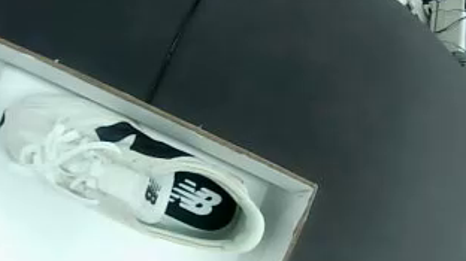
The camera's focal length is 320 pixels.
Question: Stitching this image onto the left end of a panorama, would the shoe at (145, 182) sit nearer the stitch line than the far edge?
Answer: no

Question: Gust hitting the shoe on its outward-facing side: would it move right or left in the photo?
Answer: right

